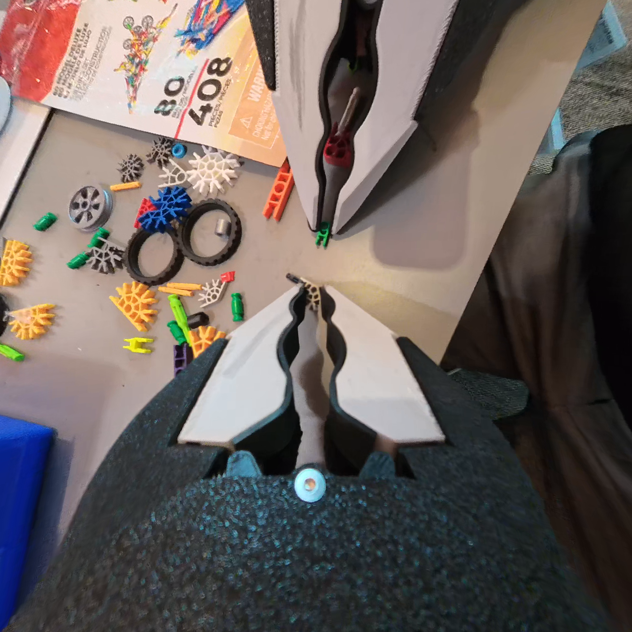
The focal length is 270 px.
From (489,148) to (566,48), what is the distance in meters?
0.07

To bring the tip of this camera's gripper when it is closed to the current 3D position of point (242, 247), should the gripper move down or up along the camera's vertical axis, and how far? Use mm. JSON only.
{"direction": "up", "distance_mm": 29}

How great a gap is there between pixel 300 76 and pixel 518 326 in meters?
0.24

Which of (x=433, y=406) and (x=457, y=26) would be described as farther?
(x=457, y=26)

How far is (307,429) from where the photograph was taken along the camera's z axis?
14.7 cm

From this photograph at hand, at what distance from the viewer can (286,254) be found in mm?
164

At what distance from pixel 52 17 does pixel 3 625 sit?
0.46 metres

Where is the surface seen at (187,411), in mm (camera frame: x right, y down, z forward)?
(-34, 25, 70)

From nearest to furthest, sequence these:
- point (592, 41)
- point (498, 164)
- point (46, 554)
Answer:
point (498, 164), point (46, 554), point (592, 41)

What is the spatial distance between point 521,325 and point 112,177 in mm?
355

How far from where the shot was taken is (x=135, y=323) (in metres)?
0.18

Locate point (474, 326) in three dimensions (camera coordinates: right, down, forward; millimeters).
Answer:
(152, 10, 254)

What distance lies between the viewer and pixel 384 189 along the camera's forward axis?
0.16 metres

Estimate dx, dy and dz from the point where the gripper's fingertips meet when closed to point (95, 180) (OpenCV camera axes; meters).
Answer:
(-0.176, -0.092, 0.059)

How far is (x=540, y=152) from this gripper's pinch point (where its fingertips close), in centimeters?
77.9

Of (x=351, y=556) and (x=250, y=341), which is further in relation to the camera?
(x=250, y=341)

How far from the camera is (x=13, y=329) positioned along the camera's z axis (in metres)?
0.20

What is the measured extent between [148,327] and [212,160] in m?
0.12

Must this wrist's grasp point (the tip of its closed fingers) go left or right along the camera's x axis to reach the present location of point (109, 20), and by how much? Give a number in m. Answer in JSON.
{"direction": "left", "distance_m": 0.171}

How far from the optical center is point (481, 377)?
0.77 metres

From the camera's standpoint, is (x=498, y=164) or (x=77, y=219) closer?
(x=498, y=164)

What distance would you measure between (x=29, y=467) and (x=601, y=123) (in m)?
1.36

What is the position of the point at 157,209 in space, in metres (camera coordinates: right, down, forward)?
(-0.112, -0.075, 0.187)

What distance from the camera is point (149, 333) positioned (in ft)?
0.59

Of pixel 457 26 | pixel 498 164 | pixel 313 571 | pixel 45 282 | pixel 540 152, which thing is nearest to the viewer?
pixel 313 571

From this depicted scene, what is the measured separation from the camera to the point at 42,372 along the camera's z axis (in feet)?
0.64

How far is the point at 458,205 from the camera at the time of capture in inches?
5.69
